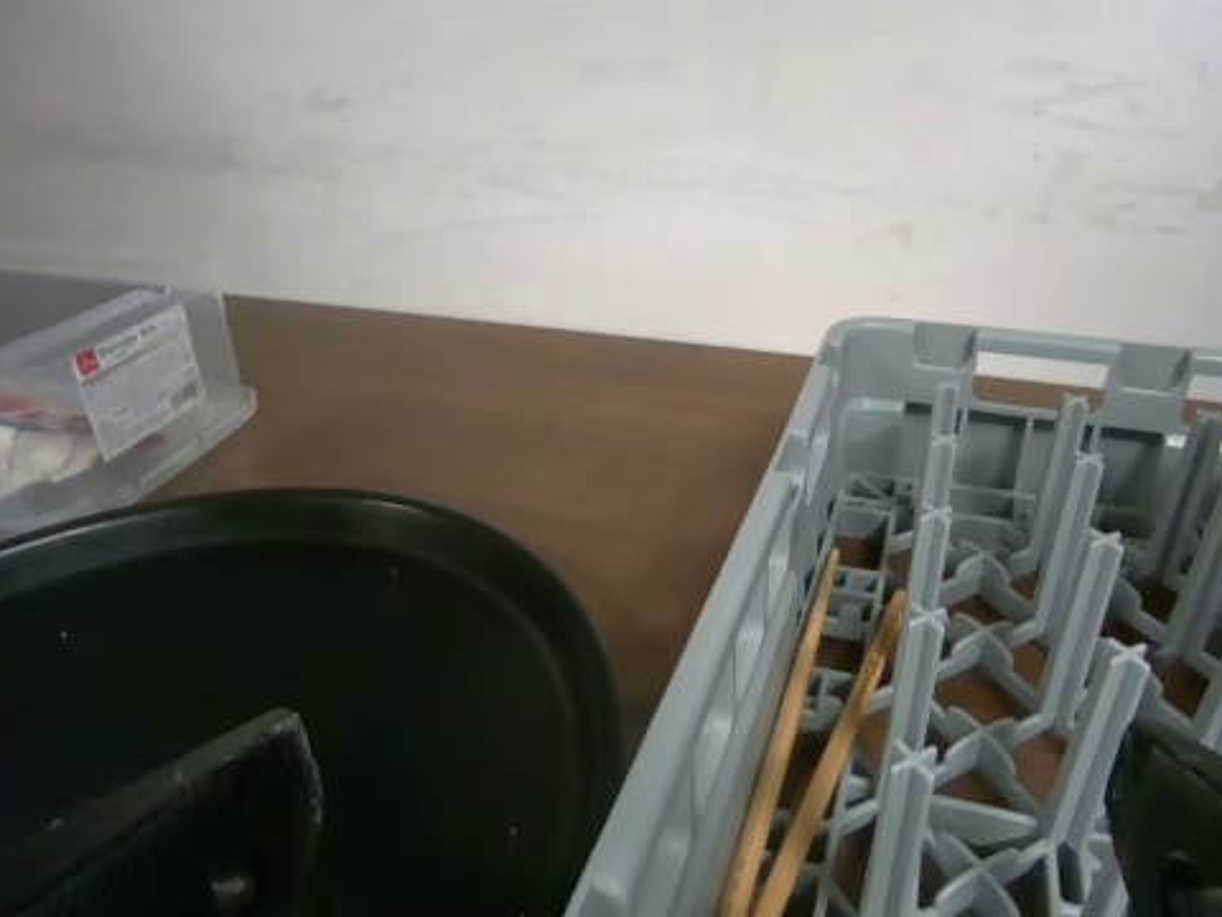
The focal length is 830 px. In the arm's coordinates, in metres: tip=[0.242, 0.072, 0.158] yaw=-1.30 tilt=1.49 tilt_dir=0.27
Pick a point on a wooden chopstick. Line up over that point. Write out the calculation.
Wooden chopstick: pixel (762, 811)
Spot straight below the gripper: below the picture
Offset right in the picture: about 0.018 m
Offset up in the picture: about 0.105 m
Picture right, in the arm's axes = (cos(yaw), sin(yaw)) = (cos(-1.30), sin(-1.30)) = (0.267, -0.964)
Picture up, in the arm's axes = (-sin(yaw), cos(yaw)) = (0.964, 0.267)
Move = offset right * picture right + offset up * picture up = 0.018 * (0.267, -0.964) + 0.105 * (0.964, 0.267) = (0.106, 0.011) m
New position = tip + move = (0.242, 0.072) + (0.106, 0.011) = (0.348, 0.083) m
Distance to move = sqrt(0.106^2 + 0.011^2) = 0.107 m
Lined up to begin with (within 0.02 m)? 0.107 >= 0.02, so no
